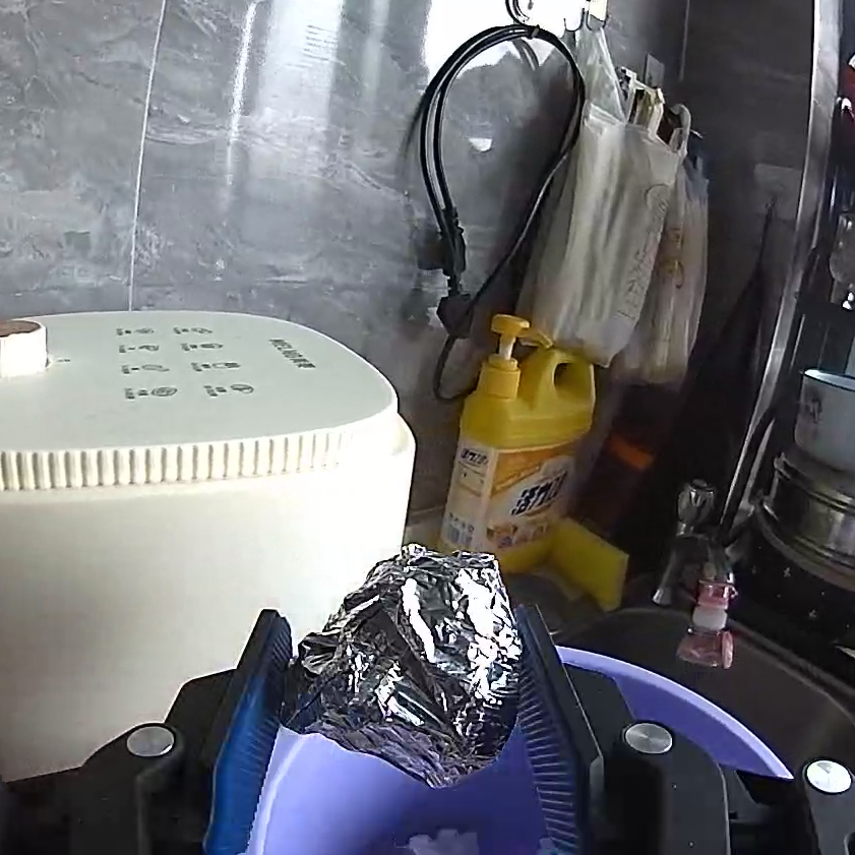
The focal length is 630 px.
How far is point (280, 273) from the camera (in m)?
0.406
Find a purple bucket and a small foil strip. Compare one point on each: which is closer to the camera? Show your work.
Purple bucket: pixel (330, 817), depth: about 20.5 cm
Small foil strip: pixel (409, 675), depth: about 9.7 cm
Depths: 9.7 < 20.5
Closer to the camera: small foil strip
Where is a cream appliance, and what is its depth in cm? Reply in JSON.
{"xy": [99, 487], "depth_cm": 14.9}
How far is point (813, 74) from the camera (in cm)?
46.7
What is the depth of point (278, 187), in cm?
37.7
